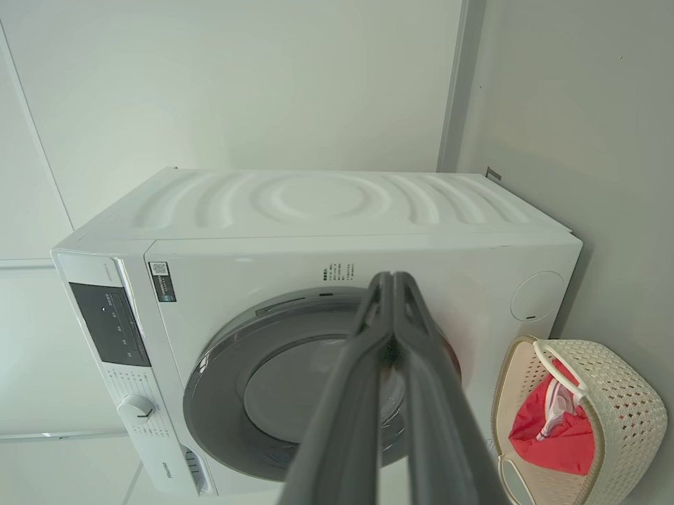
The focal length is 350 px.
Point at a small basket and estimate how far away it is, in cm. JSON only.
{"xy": [622, 405], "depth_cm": 45.5}
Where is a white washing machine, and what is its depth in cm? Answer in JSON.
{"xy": [216, 271], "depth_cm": 50.3}
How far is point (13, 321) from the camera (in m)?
1.08
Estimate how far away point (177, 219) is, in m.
0.55
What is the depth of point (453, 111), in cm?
103.0
